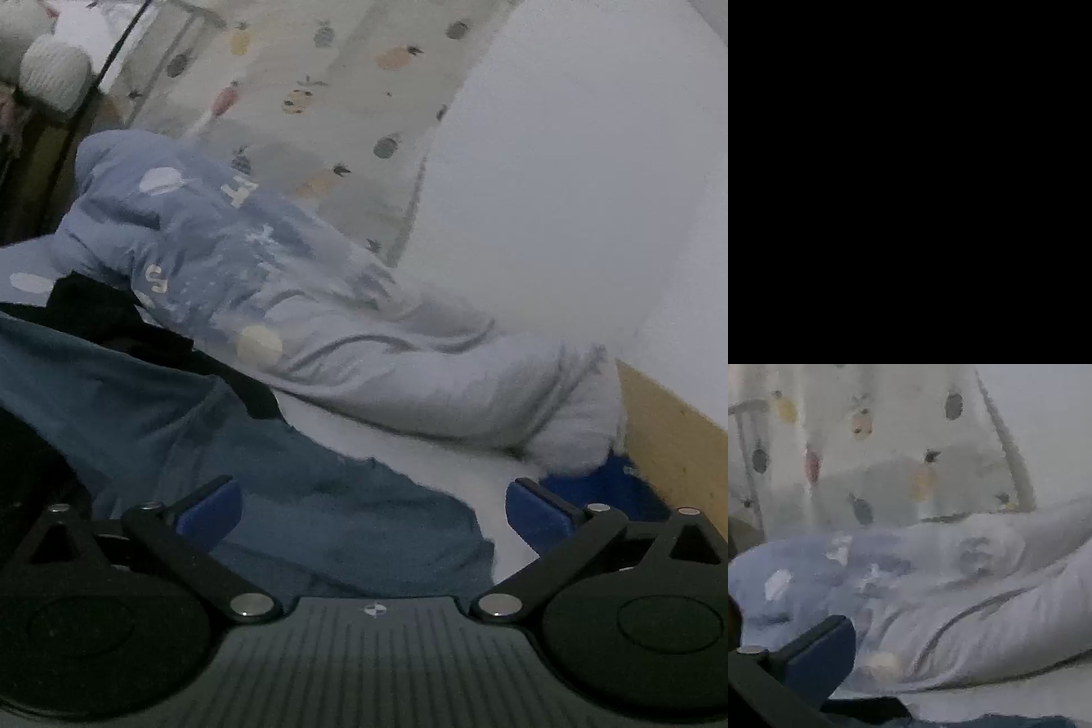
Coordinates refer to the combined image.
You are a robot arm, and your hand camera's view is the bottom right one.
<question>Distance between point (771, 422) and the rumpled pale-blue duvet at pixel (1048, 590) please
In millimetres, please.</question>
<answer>Between point (771, 422) and the rumpled pale-blue duvet at pixel (1048, 590), the distance is 1247 mm.</answer>
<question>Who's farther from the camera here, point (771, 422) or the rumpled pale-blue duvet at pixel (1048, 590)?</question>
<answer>For point (771, 422) versus the rumpled pale-blue duvet at pixel (1048, 590), the deeper object is point (771, 422).</answer>
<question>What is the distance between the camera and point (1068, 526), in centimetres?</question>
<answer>The depth of point (1068, 526) is 112.7 cm.</answer>
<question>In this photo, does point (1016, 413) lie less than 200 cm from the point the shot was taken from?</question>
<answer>yep</answer>
